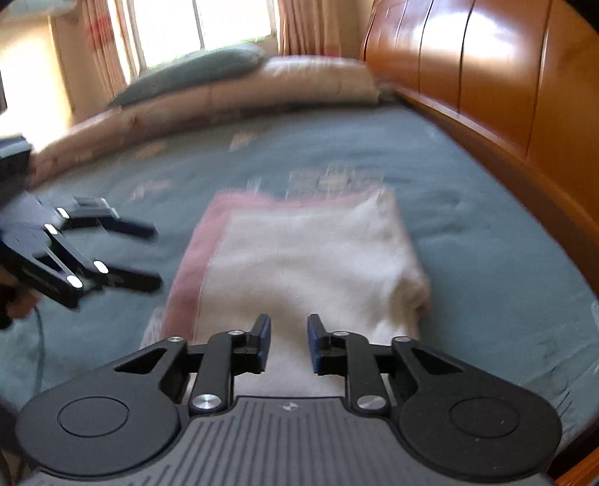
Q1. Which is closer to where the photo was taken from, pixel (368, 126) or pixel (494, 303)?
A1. Pixel (494, 303).

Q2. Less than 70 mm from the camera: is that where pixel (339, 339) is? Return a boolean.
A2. False

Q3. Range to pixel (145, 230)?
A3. 267 mm.

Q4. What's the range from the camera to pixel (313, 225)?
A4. 243 mm.

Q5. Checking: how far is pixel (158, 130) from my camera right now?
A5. 912 mm.

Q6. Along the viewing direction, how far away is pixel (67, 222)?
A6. 207 mm.

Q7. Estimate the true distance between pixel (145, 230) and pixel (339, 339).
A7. 249 mm.

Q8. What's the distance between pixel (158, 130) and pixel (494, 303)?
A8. 1123 mm.

